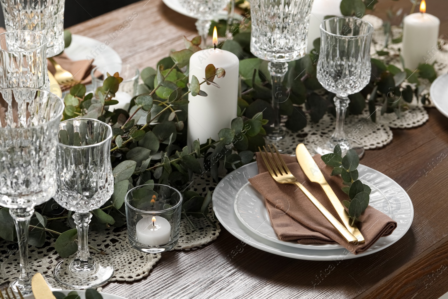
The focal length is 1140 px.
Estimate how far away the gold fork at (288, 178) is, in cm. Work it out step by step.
Opposite edges: (263, 147), (349, 242)
Real size across the line of sight ≈ 16.3 cm
Apparent size = √((349 − 263)² + (242 − 147)²) = 128 px
Distance = focal length × real size ÷ apparent size = 1140 × 16.3 ÷ 128 = 145.2 cm
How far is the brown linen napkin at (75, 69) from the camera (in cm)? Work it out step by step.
Opposite edges: (47, 59), (92, 69)
Real size across the line of sight ≈ 7.0 cm
Apparent size = √((92 − 47)² + (69 − 59)²) = 46 px
Distance = focal length × real size ÷ apparent size = 1140 × 7.0 ÷ 46 = 173.5 cm
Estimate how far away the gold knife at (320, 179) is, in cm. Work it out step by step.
Opposite edges: (296, 146), (359, 243)
Real size across the line of sight ≈ 14.6 cm
Apparent size = √((359 − 296)² + (243 − 146)²) = 116 px
Distance = focal length × real size ÷ apparent size = 1140 × 14.6 ÷ 116 = 143.5 cm
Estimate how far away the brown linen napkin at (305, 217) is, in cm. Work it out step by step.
Opposite edges: (257, 154), (364, 250)
Real size across the line of sight ≈ 17.6 cm
Apparent size = √((364 − 257)² + (250 − 154)²) = 144 px
Distance = focal length × real size ÷ apparent size = 1140 × 17.6 ÷ 144 = 139.3 cm
